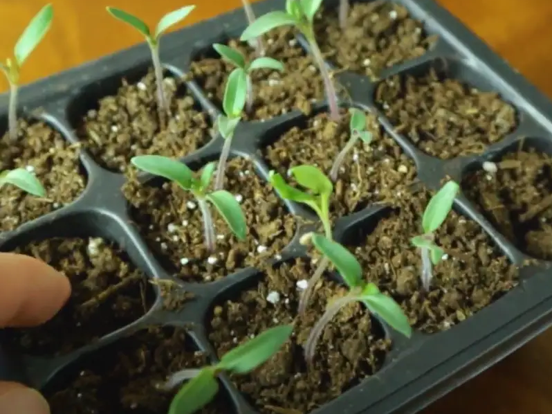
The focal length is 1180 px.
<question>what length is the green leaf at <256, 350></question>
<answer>1.8 centimeters</answer>
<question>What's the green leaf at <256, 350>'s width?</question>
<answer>0.6 centimeters</answer>
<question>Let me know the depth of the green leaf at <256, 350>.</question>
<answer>26.2 centimeters</answer>
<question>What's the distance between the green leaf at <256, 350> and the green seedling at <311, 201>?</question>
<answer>3.9 centimeters</answer>
